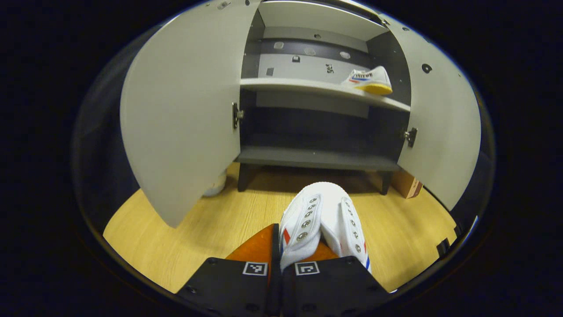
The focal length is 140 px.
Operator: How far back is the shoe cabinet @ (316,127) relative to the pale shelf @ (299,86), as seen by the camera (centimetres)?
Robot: By about 29.5 cm.
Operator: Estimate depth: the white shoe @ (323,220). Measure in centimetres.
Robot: 10.8 cm or so.
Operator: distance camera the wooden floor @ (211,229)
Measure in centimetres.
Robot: Somewhere near 24.1 cm.
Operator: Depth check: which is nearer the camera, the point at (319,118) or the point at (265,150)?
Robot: The nearer one is the point at (265,150).
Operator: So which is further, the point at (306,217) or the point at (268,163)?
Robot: My answer is the point at (268,163).
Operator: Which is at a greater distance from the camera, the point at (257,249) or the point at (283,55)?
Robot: I think the point at (283,55).
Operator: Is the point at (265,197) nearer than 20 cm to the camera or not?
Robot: no
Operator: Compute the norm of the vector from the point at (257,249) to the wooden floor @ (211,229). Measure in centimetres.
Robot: The distance is about 22.3 cm.
